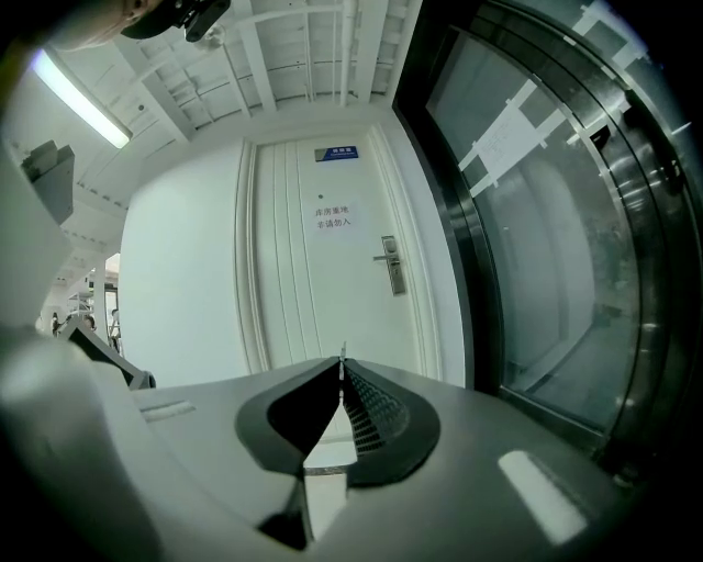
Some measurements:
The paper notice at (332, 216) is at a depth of 91.4 cm.
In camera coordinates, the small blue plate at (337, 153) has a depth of 97.5 cm.
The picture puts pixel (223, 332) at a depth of 76.1 cm.
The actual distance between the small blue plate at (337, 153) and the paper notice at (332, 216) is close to 50.7 cm.
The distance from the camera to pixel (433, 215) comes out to 91.8 cm.
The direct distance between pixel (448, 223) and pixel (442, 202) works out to 13.9 cm.
